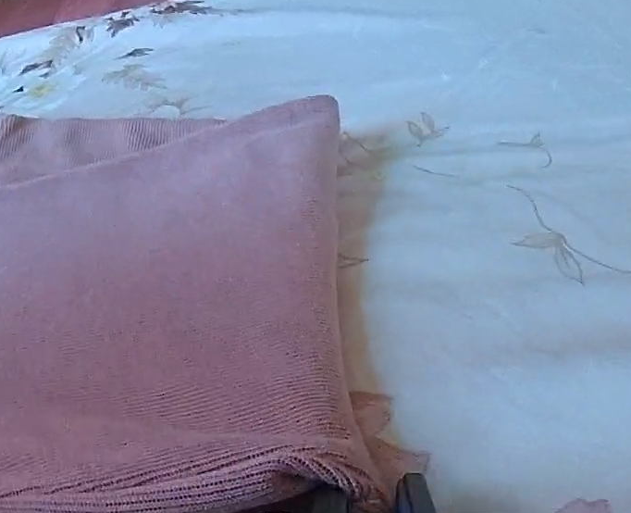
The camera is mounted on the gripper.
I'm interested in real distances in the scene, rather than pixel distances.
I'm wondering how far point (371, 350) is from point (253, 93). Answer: 7.4 inches
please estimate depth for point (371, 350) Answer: 7.8 inches
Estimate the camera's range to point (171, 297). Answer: 8.4 inches
